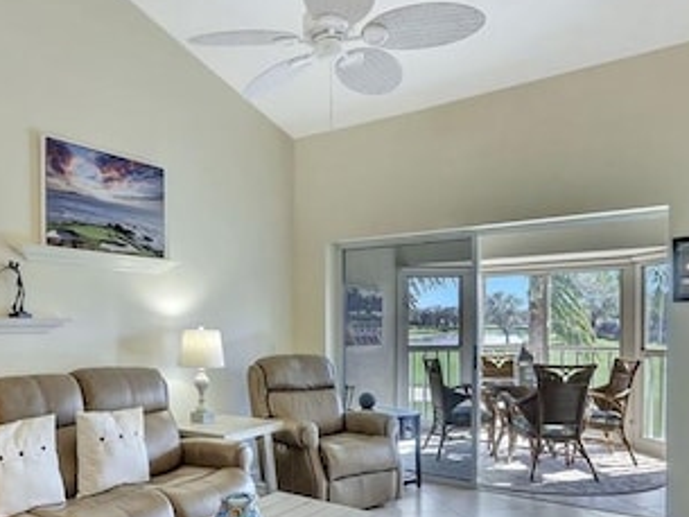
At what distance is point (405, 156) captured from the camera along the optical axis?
5107mm

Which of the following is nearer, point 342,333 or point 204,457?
point 204,457

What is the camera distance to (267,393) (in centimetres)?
424

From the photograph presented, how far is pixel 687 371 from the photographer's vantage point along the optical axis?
395 centimetres

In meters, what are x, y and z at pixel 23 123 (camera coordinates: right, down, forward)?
(-1.83, -0.77, 3.19)

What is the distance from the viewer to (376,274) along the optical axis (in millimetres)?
5329

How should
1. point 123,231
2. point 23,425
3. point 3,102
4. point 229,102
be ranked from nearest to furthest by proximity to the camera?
point 23,425 < point 3,102 < point 123,231 < point 229,102

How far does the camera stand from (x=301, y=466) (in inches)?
149

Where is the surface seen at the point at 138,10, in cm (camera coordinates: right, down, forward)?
(-142, -166, 404)

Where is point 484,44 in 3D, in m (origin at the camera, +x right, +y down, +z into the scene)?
(0.83, -1.33, 4.22)

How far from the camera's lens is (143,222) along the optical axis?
388cm

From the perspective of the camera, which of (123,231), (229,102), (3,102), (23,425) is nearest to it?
(23,425)

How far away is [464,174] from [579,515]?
2.56 meters

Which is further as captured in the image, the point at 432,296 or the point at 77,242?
the point at 432,296

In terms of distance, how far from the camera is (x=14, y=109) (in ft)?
10.3

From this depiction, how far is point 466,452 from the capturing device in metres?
4.80

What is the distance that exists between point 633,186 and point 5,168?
385 cm

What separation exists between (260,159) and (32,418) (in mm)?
3155

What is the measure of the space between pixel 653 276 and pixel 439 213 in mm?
3142

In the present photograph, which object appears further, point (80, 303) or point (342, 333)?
point (342, 333)

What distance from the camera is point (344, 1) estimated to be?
7.75 feet

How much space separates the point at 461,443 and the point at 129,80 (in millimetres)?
3717

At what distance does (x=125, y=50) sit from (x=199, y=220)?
1247 mm
